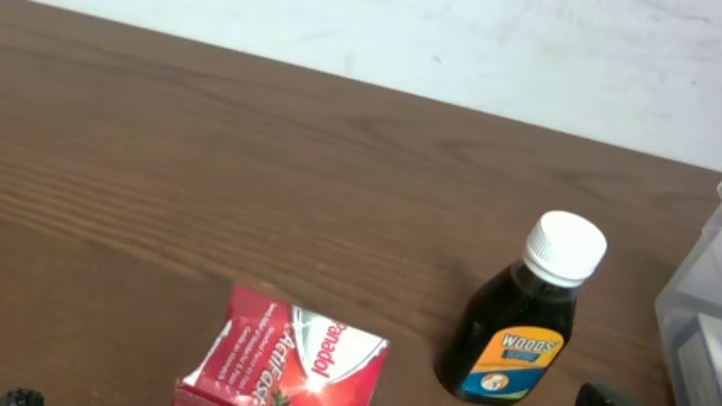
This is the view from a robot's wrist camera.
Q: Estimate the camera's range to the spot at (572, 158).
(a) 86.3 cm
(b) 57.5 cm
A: (b) 57.5 cm
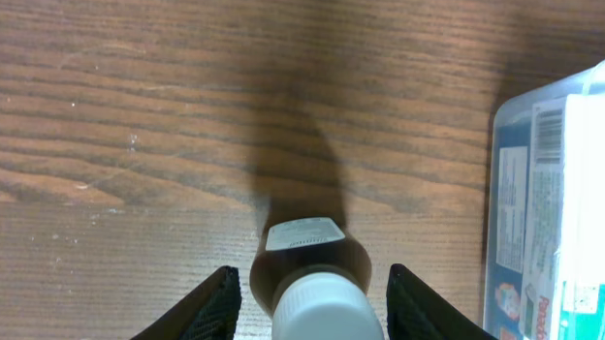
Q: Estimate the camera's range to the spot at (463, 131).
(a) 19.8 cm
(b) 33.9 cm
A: (a) 19.8 cm
